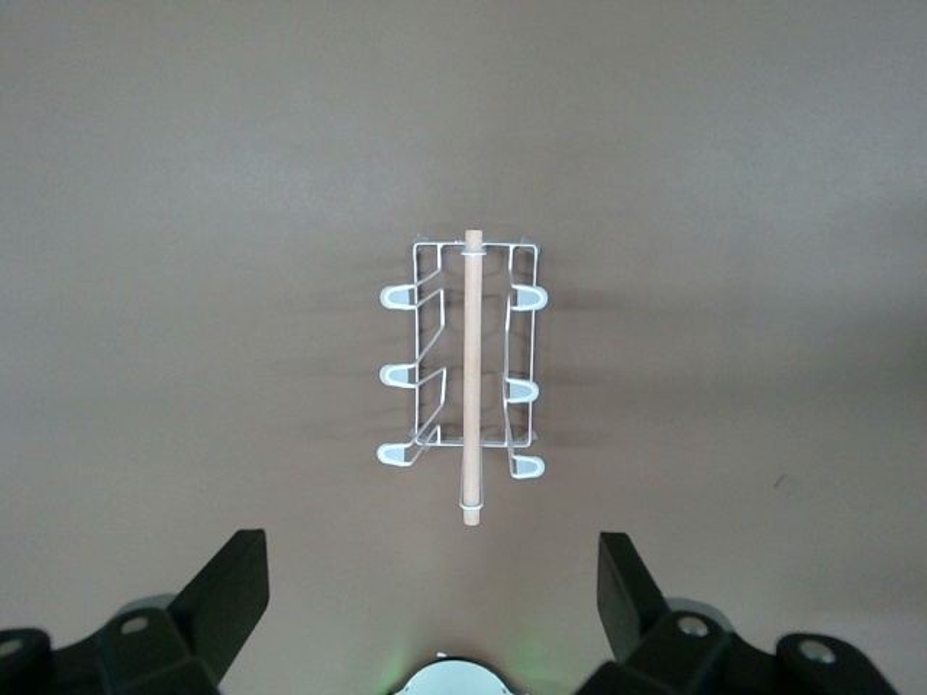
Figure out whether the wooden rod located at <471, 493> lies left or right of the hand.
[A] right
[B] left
A
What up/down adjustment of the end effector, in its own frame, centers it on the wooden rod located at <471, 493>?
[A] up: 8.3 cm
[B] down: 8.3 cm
B
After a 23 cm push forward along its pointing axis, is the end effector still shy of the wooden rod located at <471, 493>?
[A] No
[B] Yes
B
